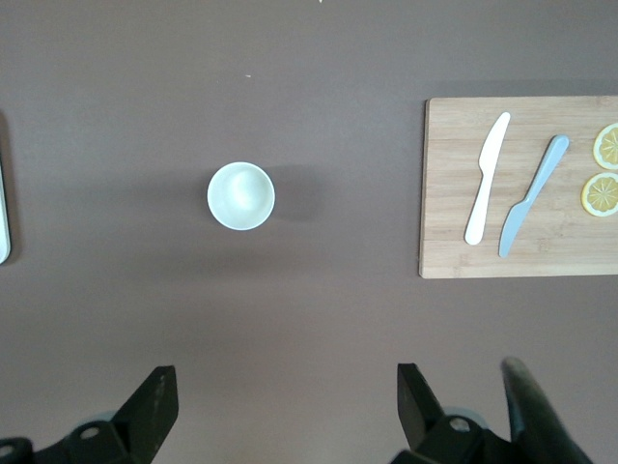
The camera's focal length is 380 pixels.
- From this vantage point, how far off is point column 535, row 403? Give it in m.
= 0.106
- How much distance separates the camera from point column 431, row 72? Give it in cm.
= 47.3
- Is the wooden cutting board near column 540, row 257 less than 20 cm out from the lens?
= No
